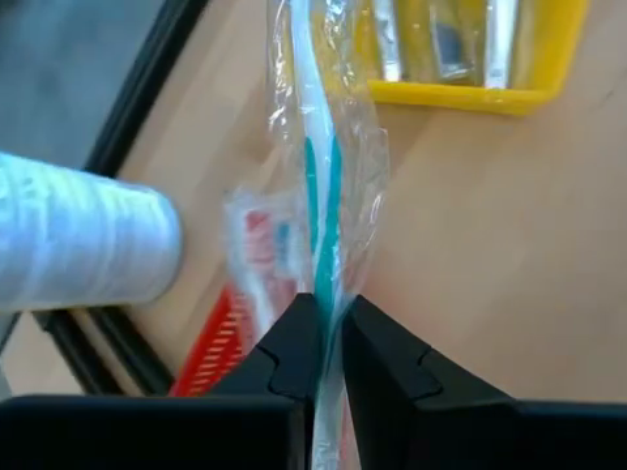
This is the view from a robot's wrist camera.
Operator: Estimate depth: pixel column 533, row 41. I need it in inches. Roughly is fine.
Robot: 10 inches
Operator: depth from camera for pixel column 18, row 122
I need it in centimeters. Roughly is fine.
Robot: 196 centimeters
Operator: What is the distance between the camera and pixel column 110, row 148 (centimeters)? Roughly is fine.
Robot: 39 centimeters
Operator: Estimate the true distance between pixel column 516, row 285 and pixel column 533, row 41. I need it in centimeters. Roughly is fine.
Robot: 14 centimeters
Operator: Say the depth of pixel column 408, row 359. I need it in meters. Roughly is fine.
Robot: 0.07 meters
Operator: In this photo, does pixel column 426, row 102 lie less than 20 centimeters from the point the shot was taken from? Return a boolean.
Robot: false
